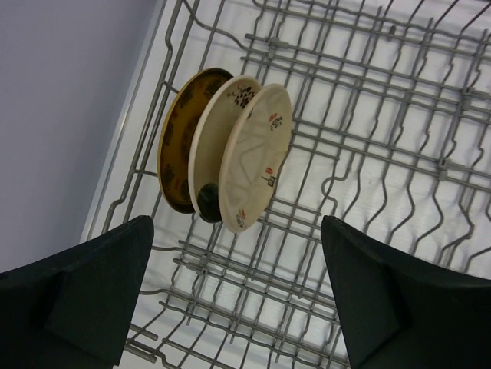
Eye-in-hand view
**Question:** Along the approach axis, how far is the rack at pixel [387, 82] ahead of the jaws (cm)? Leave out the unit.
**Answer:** 23.2

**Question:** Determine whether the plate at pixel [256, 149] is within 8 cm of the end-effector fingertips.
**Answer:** nope

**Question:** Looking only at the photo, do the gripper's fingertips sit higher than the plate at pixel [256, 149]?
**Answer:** nope

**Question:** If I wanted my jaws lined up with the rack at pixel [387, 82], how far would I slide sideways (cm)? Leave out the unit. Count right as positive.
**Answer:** +16.9

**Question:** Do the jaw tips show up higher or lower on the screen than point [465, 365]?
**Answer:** higher

